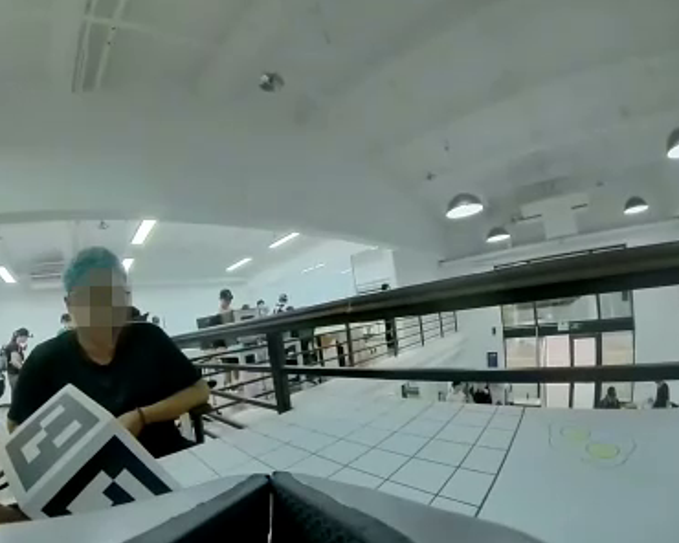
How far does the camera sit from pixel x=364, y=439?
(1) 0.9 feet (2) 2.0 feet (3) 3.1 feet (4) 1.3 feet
4
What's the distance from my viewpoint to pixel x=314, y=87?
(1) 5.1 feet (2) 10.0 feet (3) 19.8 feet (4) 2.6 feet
2
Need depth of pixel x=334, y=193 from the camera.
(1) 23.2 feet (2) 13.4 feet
2
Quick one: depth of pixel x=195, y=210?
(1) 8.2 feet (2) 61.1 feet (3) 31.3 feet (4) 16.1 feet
1
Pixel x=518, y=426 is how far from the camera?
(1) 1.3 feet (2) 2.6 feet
1
